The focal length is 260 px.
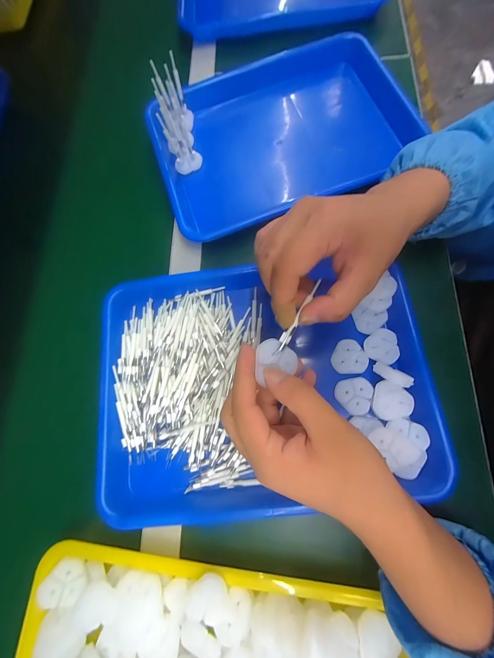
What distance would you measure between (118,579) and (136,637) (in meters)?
0.044

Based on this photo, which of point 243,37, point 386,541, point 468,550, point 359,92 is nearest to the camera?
point 386,541

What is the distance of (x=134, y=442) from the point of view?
0.270 m

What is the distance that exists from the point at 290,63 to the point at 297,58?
0.041 feet

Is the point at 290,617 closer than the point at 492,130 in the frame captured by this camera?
Yes

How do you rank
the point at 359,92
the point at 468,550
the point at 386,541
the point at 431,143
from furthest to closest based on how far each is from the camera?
the point at 359,92 > the point at 431,143 > the point at 468,550 > the point at 386,541

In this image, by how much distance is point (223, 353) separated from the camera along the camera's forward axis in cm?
27.1

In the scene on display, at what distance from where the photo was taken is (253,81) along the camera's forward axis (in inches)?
14.83

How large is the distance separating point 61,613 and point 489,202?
1.770 feet

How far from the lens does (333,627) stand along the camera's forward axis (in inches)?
8.05

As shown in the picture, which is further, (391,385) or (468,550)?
(391,385)

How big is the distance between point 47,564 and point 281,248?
34.2cm

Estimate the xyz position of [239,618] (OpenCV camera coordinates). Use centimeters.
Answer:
(-0.6, 24.4, 21.7)

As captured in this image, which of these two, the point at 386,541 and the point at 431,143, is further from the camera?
the point at 431,143

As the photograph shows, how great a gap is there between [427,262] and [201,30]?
495 millimetres

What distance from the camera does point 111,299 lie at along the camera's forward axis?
0.948 feet

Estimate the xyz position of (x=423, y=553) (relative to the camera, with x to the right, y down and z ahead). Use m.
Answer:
(0.110, 0.140, 0.160)

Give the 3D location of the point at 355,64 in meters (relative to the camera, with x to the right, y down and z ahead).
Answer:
(0.157, -0.385, 0.374)

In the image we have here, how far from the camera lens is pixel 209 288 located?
30.5cm

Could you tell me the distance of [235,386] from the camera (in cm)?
18.4

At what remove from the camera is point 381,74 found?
36.2 cm

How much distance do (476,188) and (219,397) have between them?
30.1cm

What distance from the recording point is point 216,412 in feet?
0.858
